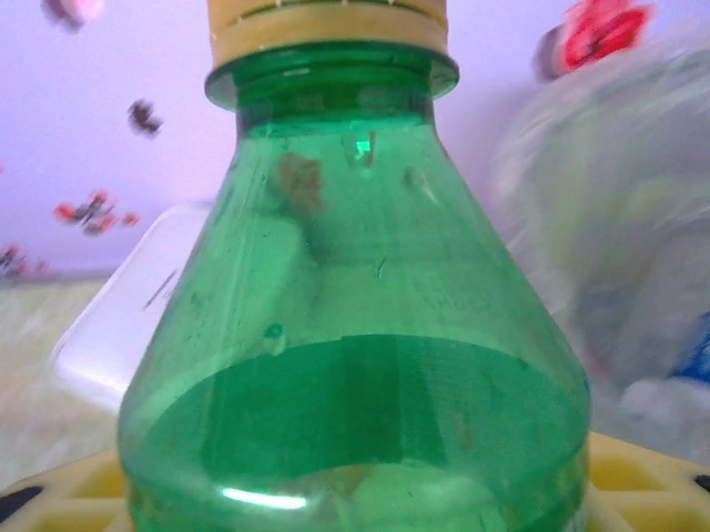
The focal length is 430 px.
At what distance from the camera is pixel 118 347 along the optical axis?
448mm

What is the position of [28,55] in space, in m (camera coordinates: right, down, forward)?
(-0.331, -0.212, 0.429)

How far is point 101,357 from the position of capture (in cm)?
44.6

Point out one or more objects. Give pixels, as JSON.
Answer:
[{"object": "green bottle", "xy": [355, 333]}]

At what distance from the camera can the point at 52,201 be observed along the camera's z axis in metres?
0.59

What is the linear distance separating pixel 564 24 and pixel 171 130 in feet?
1.34

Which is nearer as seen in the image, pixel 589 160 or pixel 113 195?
pixel 589 160

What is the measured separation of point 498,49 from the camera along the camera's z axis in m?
0.39

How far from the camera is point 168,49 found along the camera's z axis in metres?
0.41

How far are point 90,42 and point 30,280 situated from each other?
1.577 feet

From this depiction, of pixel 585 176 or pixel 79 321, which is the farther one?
pixel 79 321

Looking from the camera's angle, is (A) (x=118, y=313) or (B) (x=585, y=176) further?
(A) (x=118, y=313)

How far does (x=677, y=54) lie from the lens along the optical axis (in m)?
0.23

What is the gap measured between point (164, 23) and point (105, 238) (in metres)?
0.37

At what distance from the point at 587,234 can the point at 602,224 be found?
13mm

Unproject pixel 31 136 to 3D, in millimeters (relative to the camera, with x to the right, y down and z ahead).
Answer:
(-387, -154, 506)

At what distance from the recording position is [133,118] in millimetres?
474

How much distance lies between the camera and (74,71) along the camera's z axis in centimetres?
43.7
